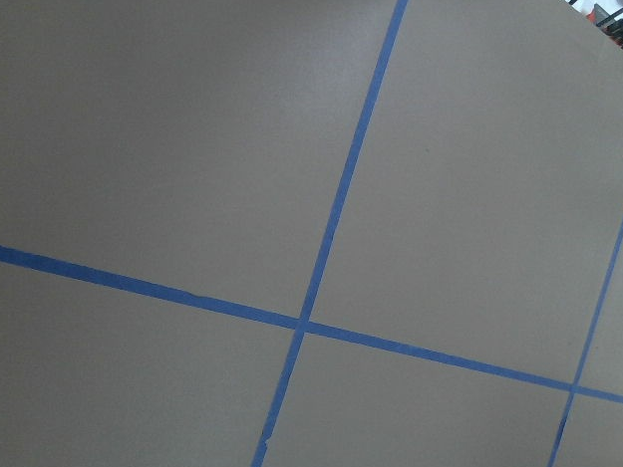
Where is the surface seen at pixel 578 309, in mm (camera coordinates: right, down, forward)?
(322, 91, 557)

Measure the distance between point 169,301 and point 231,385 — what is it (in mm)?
88

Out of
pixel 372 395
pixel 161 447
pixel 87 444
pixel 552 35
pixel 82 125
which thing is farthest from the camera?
pixel 552 35

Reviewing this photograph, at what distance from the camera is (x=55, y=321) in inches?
12.30

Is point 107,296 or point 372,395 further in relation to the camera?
point 372,395

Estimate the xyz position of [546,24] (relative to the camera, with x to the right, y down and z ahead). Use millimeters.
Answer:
(245, -218, 483)

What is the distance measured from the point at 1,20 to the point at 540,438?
0.66 meters

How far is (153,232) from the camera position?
13.18 inches

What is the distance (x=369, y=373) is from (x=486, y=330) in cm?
14.9

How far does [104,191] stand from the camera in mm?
318

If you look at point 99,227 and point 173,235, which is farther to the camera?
point 173,235

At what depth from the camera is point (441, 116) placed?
0.44 m

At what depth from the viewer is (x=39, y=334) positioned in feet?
1.01

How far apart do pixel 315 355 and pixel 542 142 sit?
0.33 m

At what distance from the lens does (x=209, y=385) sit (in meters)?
0.36

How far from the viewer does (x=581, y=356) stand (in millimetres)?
569

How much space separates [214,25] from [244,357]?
0.839 ft

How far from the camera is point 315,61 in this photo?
0.38m

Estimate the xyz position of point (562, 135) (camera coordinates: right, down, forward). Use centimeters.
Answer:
(27.7, -10.8, 51.2)

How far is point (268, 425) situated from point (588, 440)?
457mm

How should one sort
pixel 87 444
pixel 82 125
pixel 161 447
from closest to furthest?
pixel 82 125 < pixel 87 444 < pixel 161 447

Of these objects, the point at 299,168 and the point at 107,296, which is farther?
the point at 299,168

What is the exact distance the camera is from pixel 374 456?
17.45 inches
